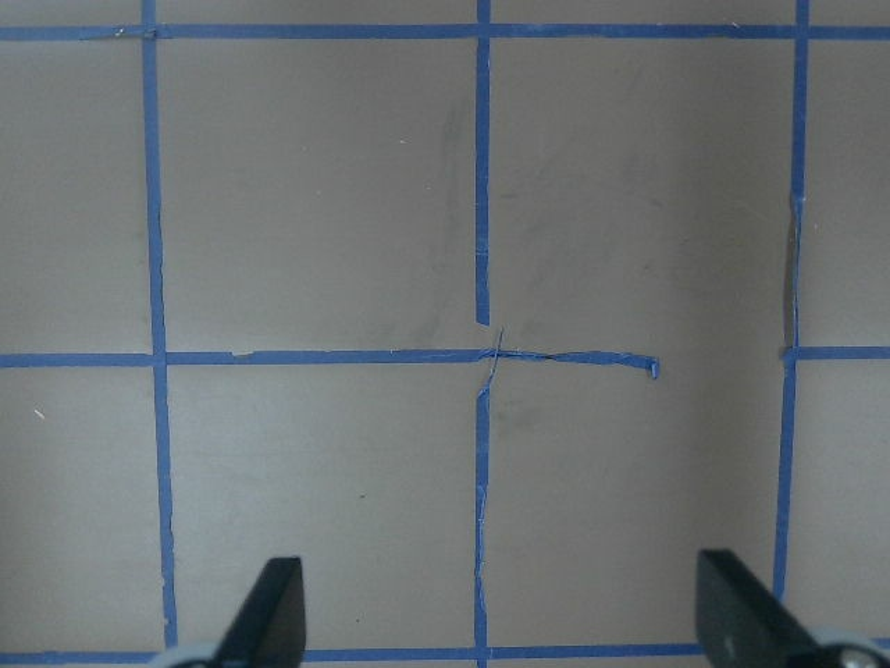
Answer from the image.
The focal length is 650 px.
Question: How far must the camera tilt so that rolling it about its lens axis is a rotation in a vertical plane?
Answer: approx. 85 degrees

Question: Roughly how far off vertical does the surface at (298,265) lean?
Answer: approx. 90 degrees

